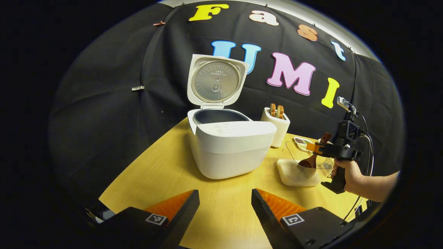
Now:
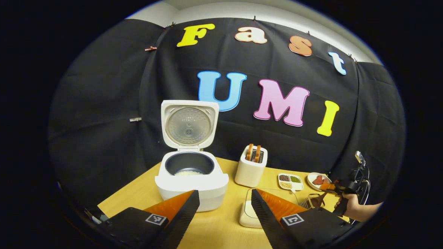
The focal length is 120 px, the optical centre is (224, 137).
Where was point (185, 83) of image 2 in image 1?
[197, 51]
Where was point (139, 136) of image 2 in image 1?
[141, 107]
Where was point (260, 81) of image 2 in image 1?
[274, 54]
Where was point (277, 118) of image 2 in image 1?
[288, 86]
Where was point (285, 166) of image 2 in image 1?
[295, 131]
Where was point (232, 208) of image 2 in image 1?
[268, 168]
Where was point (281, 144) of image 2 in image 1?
[291, 111]
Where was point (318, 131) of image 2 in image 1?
[322, 102]
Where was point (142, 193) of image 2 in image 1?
[160, 163]
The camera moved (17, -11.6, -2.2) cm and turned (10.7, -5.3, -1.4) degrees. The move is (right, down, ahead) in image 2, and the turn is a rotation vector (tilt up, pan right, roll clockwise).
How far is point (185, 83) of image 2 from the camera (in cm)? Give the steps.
Same point in image 1: (197, 51)
Lens distortion: too large to triangulate
Depth by eye ≈ 75.5 cm
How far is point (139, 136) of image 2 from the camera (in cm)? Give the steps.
Same point in image 1: (141, 107)
Lens distortion: too large to triangulate
Depth by eye ≈ 84.0 cm
